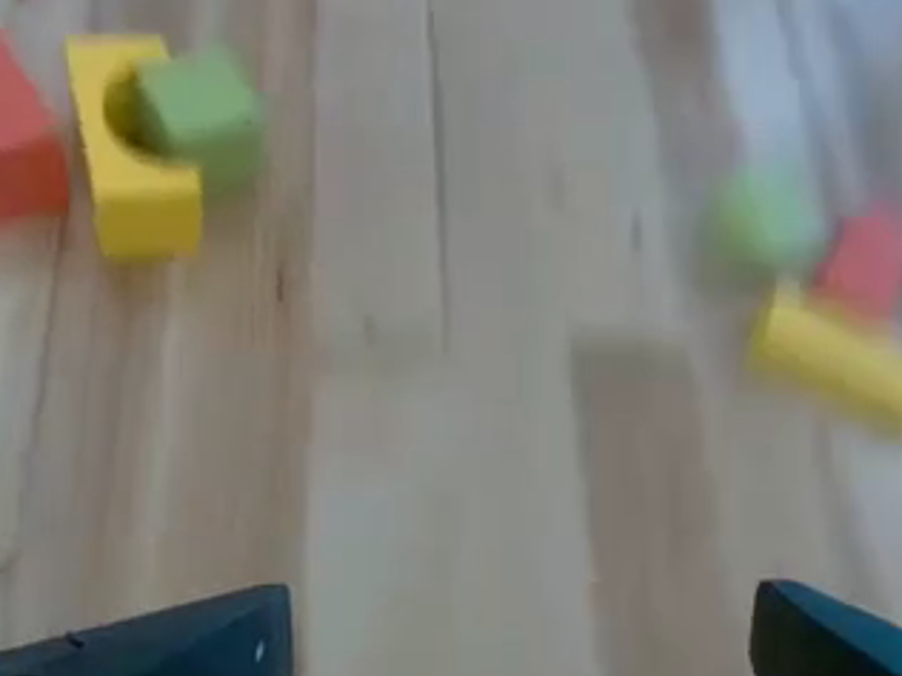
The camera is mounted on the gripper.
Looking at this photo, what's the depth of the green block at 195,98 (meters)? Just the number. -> 0.280
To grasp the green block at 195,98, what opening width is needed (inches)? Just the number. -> 1.5
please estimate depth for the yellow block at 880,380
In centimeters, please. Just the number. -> 33.1
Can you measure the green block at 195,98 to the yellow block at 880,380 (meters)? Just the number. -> 0.251
